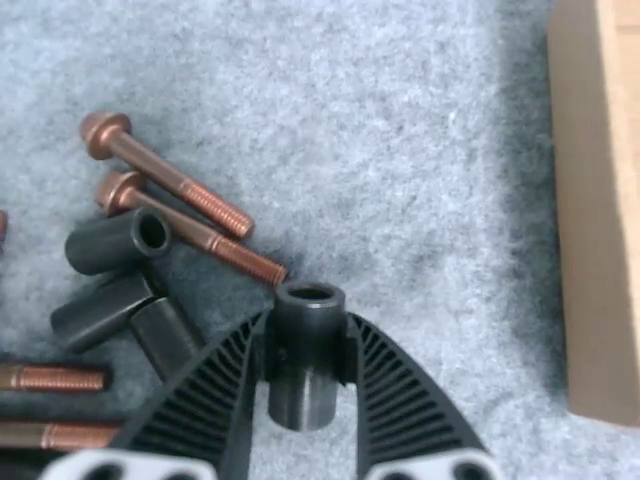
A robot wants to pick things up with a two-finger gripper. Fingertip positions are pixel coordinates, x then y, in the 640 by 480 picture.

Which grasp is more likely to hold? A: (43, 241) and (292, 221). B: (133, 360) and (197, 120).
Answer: A

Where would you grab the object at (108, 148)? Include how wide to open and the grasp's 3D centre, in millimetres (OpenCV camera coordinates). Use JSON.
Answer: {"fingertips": [[41, 360], [220, 166]], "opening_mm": 88, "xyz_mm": [-68, 6, 157]}

